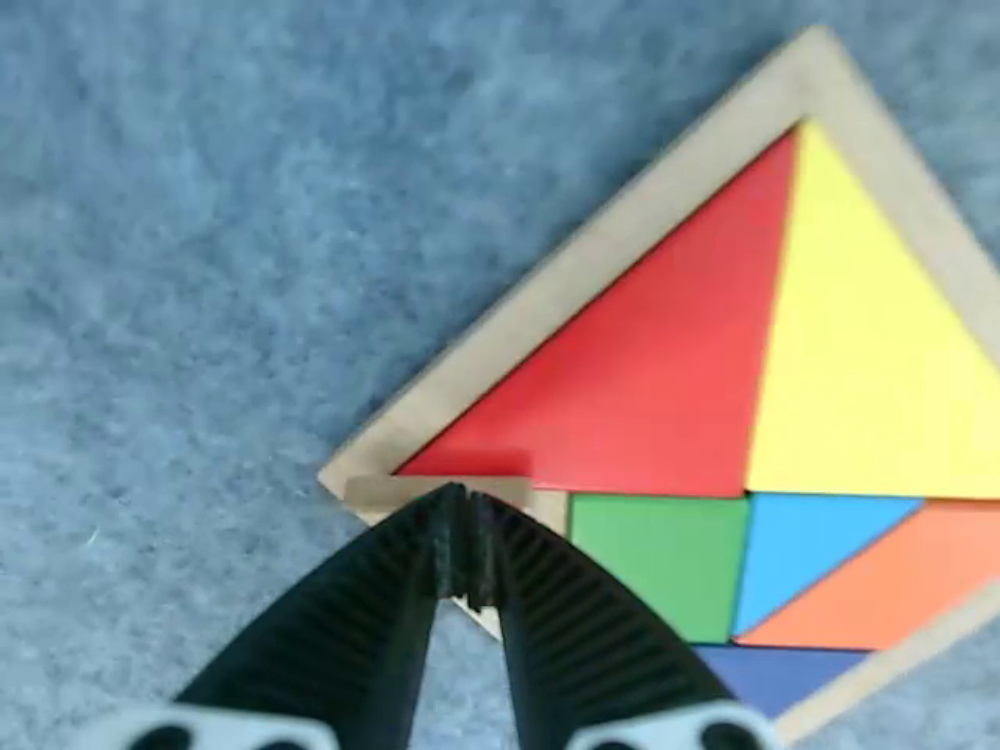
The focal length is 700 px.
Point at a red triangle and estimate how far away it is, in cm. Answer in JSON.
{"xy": [636, 399], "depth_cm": 13.2}
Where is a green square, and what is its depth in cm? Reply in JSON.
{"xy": [672, 547], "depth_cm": 14.2}
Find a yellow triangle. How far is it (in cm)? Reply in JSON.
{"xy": [880, 397], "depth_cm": 13.2}
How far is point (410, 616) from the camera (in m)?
0.097
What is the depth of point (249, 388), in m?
0.140
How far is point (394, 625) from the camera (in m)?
0.093
